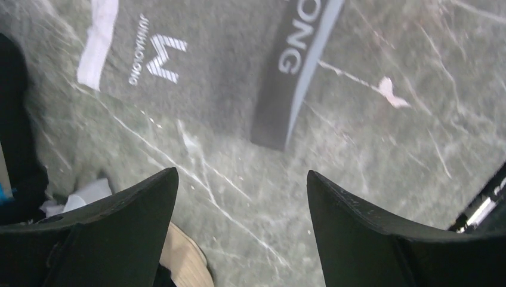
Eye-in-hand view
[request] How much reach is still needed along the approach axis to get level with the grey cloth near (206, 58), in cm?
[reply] Approx. 11 cm
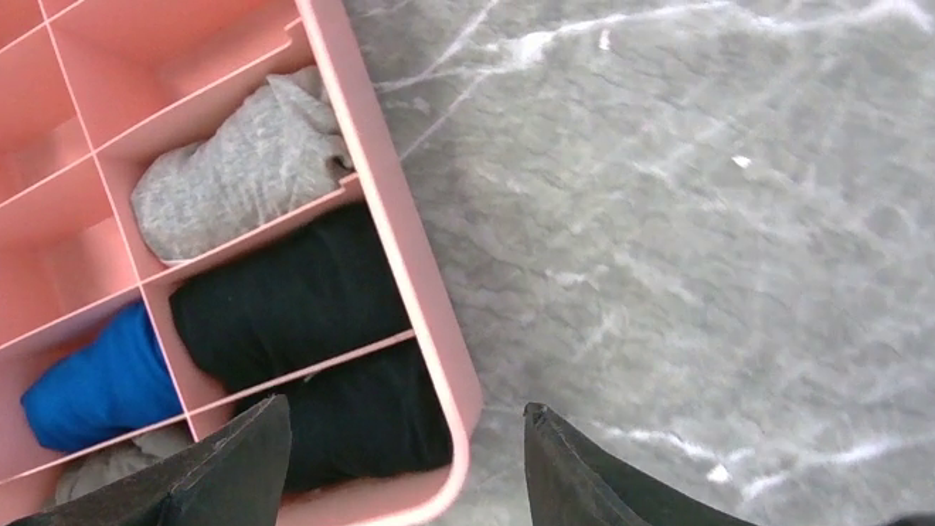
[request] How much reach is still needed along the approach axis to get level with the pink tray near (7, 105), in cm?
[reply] Approx. 20 cm
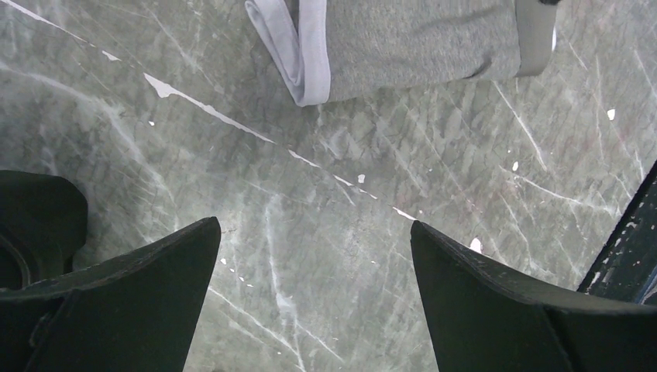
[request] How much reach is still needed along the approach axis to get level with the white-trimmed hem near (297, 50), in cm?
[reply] Approx. 15 cm
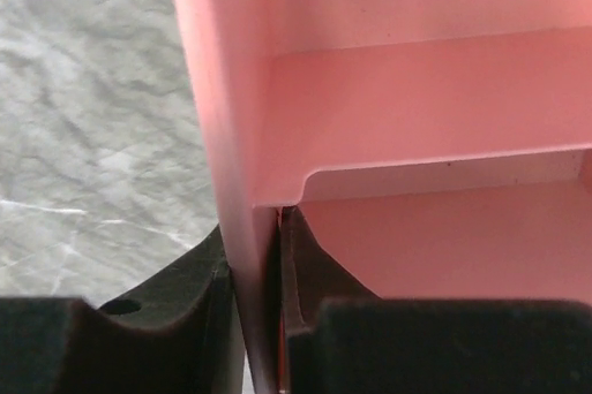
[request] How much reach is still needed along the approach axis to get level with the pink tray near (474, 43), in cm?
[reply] Approx. 5 cm
